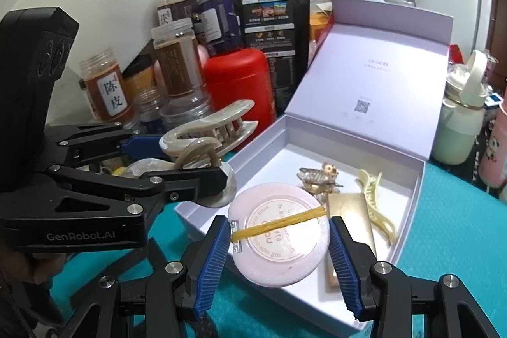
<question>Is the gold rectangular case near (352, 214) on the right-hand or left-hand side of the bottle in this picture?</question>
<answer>Left</answer>
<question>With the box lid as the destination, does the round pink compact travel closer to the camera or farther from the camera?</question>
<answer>Farther</answer>
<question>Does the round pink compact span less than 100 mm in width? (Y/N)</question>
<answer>Y</answer>
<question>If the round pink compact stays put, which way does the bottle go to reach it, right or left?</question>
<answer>Left</answer>
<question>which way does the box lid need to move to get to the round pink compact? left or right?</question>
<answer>Left</answer>
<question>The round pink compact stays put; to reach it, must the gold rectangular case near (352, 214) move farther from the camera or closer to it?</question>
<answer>Closer</answer>
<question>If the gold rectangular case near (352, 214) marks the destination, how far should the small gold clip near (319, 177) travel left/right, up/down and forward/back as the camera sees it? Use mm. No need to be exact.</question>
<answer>Right 27 mm; down 35 mm; back 56 mm</answer>
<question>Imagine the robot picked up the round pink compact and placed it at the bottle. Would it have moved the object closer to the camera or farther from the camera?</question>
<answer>Farther</answer>
